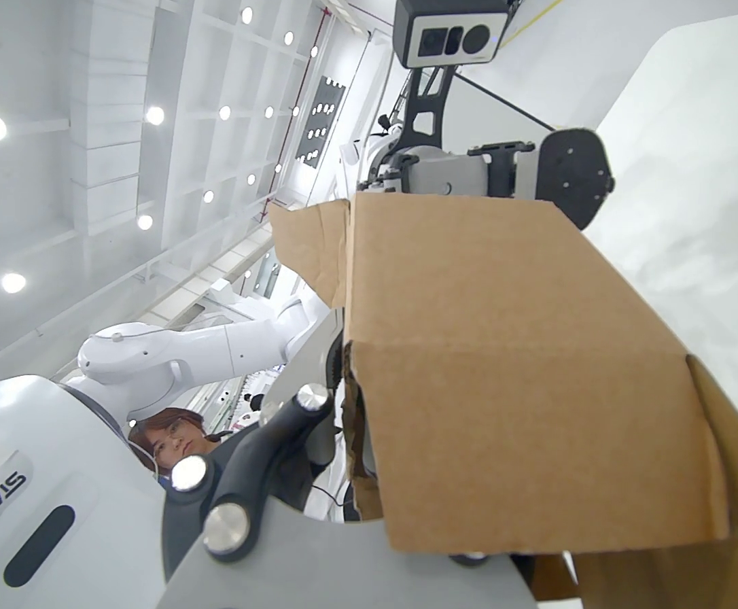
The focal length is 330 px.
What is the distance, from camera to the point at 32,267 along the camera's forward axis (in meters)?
3.502

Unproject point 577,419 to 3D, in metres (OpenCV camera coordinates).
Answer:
(0.043, 0.024, 0.065)

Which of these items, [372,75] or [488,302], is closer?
[488,302]

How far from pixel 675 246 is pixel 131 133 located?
17.697ft

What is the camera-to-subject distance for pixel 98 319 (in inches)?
177.56

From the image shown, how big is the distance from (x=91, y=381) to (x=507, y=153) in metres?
0.545

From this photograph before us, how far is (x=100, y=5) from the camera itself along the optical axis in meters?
2.863

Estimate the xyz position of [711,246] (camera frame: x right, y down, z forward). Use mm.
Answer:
(263, -45, 229)

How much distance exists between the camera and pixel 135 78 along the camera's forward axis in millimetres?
3608

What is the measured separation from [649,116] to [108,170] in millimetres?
5340

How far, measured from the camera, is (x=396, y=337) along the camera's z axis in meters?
0.072

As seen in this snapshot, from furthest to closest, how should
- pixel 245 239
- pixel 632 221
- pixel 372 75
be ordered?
pixel 245 239 > pixel 372 75 > pixel 632 221

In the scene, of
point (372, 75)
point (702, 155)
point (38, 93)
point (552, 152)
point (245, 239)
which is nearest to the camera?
point (552, 152)

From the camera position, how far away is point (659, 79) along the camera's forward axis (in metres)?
0.334

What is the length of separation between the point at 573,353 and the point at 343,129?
22.669 ft

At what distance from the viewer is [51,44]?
8.937ft

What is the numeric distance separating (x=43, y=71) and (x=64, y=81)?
0.236 meters

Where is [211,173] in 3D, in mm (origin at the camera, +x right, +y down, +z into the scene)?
(-2702, -2247, 5401)

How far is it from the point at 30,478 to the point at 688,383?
43.6 centimetres

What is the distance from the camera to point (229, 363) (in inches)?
19.54

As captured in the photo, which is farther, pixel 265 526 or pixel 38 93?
pixel 38 93

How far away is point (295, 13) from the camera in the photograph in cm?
504.2

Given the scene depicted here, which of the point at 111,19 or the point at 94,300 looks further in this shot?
the point at 94,300
